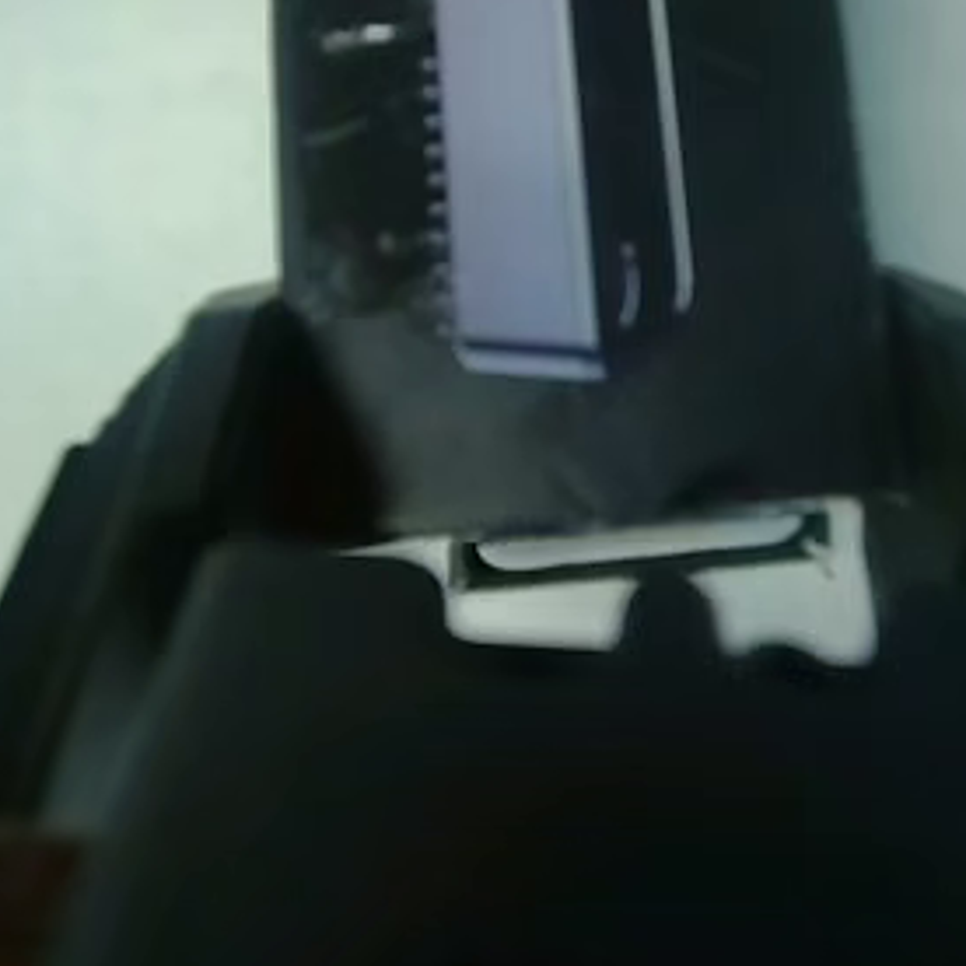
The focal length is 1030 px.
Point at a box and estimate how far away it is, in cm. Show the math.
Location: (582, 260)
Endpoints: (277, 39), (833, 14)
Span in pixels = √((833 − 277)² + (39 − 14)²) = 557 px
True span ≈ 5.7 cm
Depth = focal length × true span / span in pixels = 1030 × 5.7 / 557 = 10.5 cm
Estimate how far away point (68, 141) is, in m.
0.153
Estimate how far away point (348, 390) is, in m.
0.103
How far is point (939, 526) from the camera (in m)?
0.086
